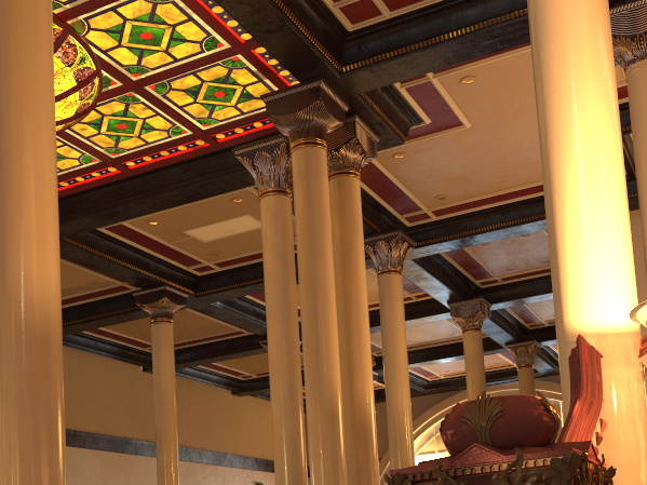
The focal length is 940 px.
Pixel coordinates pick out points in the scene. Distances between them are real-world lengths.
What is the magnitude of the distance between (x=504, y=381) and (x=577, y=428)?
22.2 meters

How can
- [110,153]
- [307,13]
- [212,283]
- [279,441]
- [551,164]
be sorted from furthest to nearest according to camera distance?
[212,283] > [110,153] > [279,441] > [307,13] > [551,164]

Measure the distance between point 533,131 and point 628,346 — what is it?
26.6 feet

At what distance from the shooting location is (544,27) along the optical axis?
4453mm

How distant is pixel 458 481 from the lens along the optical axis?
7.05 feet

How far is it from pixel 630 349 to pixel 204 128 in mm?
7761

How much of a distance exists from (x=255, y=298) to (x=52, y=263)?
11.7 metres

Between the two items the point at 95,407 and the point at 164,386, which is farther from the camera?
the point at 95,407

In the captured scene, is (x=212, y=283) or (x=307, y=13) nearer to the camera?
(x=307, y=13)

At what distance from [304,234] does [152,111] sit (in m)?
2.42

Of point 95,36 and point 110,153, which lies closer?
point 95,36

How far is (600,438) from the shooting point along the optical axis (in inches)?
140

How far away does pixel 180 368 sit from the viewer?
68.2 ft

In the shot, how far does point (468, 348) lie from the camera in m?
17.0

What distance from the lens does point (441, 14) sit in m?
9.21

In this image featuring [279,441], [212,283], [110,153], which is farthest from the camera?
[212,283]

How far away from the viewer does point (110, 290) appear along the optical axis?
1621cm

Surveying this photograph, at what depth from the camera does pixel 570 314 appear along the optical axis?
4.01 metres

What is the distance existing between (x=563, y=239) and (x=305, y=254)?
5.31m

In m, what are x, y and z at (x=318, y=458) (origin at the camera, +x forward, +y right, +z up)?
(8.62, -0.03, -1.99)

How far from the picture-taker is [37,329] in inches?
212

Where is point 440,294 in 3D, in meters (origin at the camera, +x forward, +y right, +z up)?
(16.77, 2.05, -0.91)

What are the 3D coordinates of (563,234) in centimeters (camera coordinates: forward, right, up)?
(414, 102, 3)
